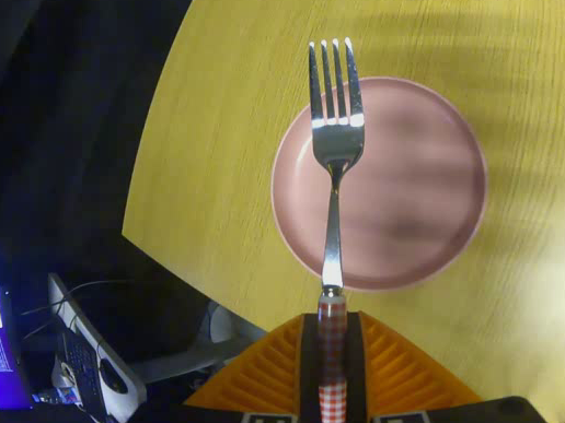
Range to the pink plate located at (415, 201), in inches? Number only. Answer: 11.7
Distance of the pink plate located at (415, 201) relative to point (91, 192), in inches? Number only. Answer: 33.6
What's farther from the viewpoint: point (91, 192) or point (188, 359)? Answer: point (188, 359)
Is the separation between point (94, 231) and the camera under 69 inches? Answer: yes
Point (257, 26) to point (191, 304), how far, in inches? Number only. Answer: 42.3
